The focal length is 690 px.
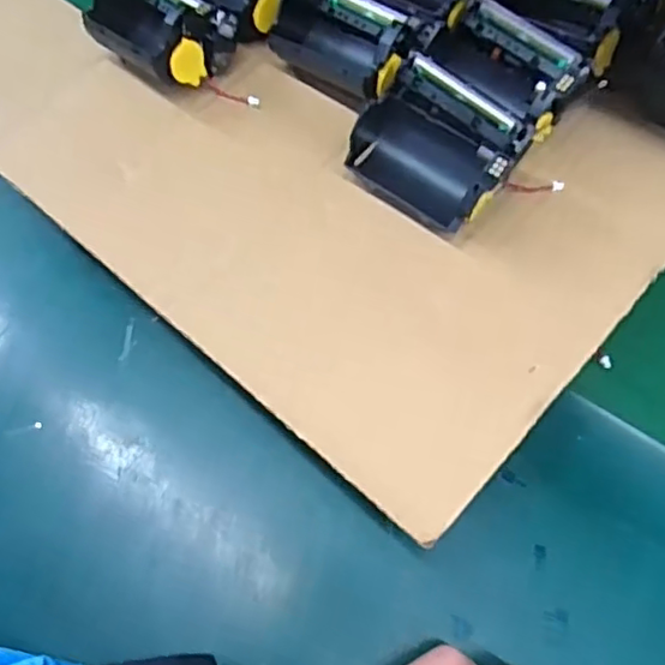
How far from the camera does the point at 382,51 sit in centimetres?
33.8

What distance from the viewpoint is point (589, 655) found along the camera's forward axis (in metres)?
0.32

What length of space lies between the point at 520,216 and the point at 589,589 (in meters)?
0.18

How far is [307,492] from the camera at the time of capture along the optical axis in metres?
0.33

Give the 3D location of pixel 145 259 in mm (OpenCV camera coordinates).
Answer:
(-90, -35, 325)

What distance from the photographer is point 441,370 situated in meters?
0.31

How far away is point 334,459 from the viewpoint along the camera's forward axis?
292 mm

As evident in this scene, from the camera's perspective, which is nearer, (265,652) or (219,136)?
(265,652)

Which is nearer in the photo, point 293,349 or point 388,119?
point 293,349

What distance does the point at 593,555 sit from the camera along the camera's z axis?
334mm

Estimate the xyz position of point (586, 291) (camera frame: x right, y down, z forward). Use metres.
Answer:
(0.115, -0.018, 0.337)

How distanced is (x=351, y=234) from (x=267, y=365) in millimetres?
79

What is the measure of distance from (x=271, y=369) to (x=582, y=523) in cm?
16.4

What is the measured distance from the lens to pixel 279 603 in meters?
0.33

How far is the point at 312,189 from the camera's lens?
0.35 metres

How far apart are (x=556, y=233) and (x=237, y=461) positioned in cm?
18.9

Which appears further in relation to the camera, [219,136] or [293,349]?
[219,136]

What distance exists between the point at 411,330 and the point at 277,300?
62mm

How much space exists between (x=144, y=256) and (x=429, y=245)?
136mm

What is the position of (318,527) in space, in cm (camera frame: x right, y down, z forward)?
(-0.7, 9.4, 33.0)

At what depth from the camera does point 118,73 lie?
1.227ft
